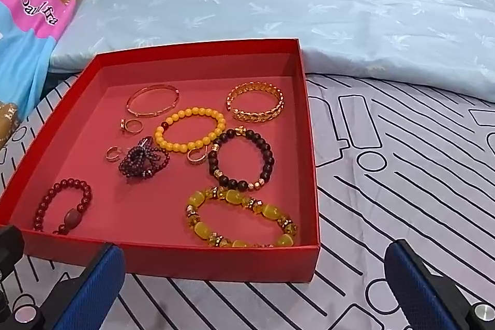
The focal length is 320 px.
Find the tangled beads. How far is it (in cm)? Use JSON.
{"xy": [145, 161], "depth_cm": 26.9}
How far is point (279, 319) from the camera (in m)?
0.181
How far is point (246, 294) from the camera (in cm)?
19.4
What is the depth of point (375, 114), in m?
0.304
